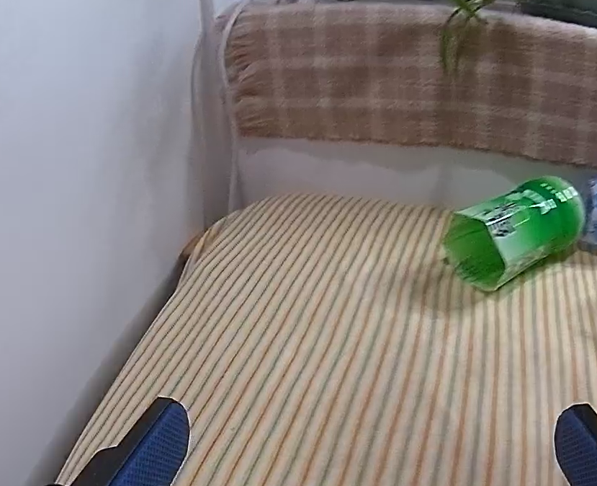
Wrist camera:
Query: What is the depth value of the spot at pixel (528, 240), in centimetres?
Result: 29.3cm
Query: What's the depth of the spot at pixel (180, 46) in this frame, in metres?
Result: 0.395m
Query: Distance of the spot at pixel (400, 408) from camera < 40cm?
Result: Yes
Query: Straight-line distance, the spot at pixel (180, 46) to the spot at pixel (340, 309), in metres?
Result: 0.293m
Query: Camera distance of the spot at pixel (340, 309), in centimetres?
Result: 31.5cm
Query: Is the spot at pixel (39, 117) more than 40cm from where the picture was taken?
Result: No
